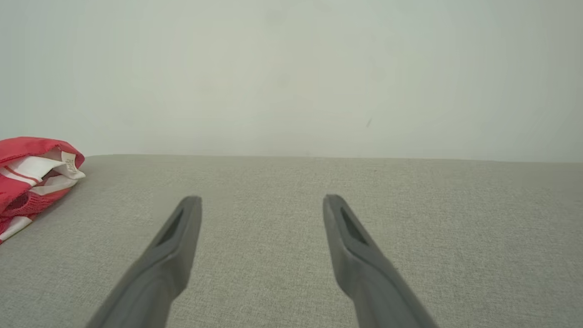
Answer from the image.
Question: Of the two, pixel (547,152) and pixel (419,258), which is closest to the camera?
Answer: Pixel (419,258)

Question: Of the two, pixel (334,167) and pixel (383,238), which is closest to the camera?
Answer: Pixel (383,238)

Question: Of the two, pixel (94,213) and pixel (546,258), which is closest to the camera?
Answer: Pixel (546,258)

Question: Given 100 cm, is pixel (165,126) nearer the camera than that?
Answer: Yep

